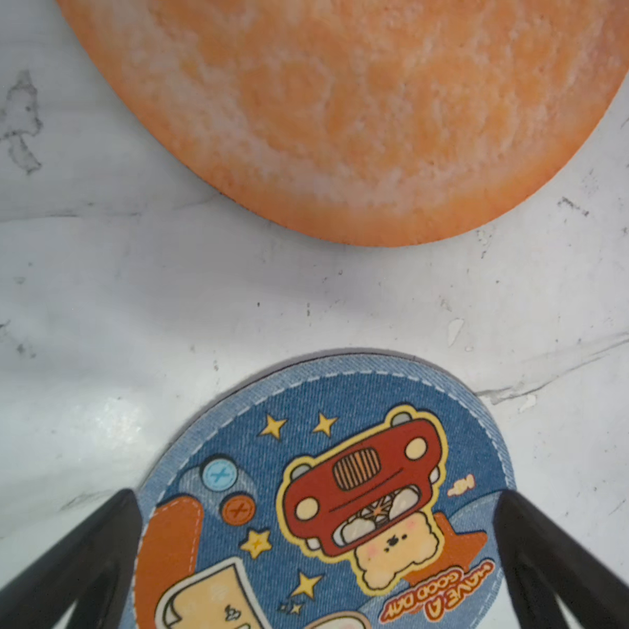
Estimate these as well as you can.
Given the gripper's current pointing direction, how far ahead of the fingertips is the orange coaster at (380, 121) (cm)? 7 cm along the approach axis.
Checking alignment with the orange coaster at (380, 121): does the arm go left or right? Confirmed: right.
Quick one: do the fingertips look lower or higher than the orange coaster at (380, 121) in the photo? The fingertips are lower in the photo.
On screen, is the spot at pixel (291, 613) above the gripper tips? No.
